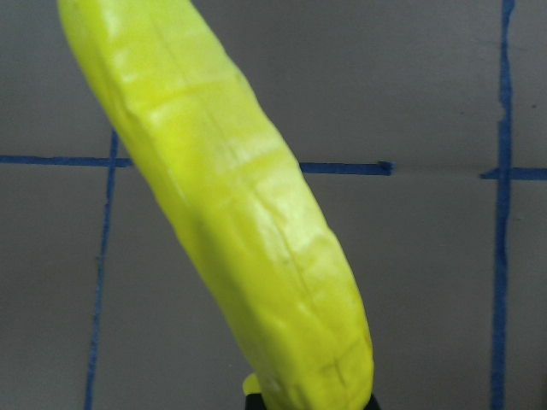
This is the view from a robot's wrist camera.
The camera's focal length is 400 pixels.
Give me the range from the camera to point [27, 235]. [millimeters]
479 millimeters
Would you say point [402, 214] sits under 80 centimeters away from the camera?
yes
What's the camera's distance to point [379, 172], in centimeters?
36 centimeters
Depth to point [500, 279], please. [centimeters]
33 centimeters
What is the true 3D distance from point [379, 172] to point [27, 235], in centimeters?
42 centimeters
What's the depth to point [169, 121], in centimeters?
10 centimeters
